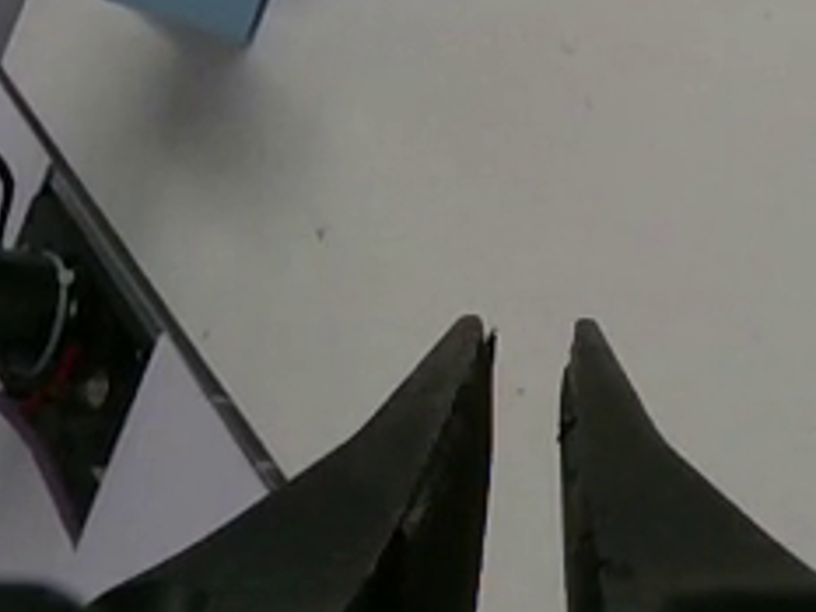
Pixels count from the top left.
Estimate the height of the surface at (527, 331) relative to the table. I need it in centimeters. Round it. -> approx. 0 cm
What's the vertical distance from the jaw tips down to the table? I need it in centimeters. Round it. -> approx. 21 cm
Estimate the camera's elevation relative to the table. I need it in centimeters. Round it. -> approx. 30 cm
